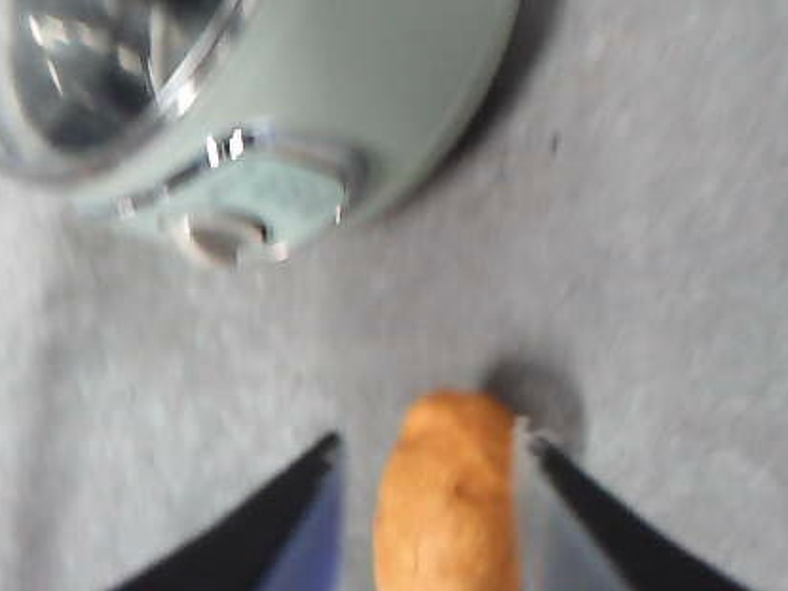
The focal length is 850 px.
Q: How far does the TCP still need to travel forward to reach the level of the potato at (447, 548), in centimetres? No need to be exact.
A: 14
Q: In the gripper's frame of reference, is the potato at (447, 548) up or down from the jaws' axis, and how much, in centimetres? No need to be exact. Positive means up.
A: -12
